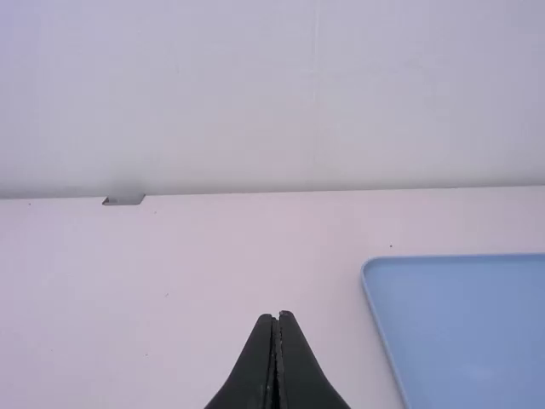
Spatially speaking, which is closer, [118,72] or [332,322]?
[332,322]

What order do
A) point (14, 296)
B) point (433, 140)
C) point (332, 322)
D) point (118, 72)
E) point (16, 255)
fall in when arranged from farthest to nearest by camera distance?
point (433, 140) > point (118, 72) > point (16, 255) > point (14, 296) > point (332, 322)

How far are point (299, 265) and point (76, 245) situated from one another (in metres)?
0.304

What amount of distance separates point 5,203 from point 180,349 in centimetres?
45.7

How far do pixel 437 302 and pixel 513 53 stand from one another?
1.331 ft

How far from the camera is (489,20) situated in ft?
1.548

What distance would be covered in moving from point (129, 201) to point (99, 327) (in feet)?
0.876

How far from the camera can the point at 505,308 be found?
350 millimetres

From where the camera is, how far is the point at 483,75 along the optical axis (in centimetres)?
51.1

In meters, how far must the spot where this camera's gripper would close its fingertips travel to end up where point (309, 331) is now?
0.254

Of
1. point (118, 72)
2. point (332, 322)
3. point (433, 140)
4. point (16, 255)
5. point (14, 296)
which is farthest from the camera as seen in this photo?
point (433, 140)

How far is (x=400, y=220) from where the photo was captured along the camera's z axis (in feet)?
1.648

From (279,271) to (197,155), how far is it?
27.0 centimetres

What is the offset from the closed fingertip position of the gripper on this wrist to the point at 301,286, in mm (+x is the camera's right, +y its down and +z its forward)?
(31, 55, 289)

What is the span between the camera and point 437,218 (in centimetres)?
50.3

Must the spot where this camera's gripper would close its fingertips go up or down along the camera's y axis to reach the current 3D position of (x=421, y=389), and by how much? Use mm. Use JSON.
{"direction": "down", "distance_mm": 116}

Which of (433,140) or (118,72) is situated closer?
(118,72)

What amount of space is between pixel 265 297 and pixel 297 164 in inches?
10.98

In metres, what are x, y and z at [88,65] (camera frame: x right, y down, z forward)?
(-0.275, -0.213, 0.491)

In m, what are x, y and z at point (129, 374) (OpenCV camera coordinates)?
(-0.127, 0.147, 0.293)

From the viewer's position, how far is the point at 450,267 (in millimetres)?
405

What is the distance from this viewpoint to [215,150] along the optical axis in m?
0.565

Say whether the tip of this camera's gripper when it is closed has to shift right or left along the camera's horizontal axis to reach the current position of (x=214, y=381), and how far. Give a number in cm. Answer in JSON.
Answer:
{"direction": "left", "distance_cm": 5.2}

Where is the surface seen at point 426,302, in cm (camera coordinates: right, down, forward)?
(16.4, 10.1, 35.8)

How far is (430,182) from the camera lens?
60.2 cm

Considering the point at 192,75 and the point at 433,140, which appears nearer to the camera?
the point at 192,75

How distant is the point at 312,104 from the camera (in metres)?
0.530
